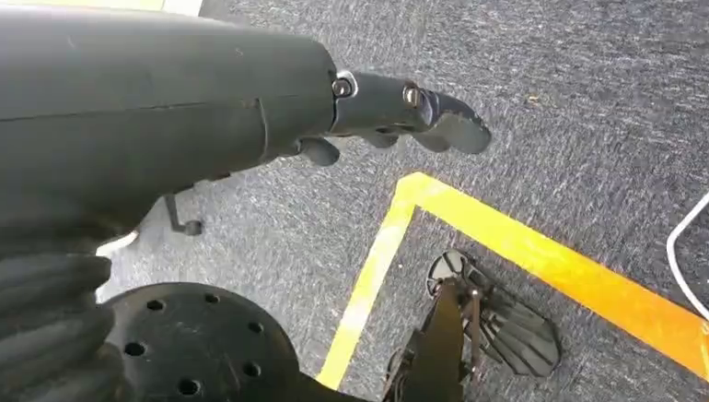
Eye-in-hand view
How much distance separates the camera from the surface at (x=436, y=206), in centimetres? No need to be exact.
81cm
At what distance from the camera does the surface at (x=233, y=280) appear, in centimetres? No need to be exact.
131cm
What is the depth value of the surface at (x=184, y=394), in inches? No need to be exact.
8in
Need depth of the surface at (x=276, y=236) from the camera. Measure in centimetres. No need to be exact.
118cm
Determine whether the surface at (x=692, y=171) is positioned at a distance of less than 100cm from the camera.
yes
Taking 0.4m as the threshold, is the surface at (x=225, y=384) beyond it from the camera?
no
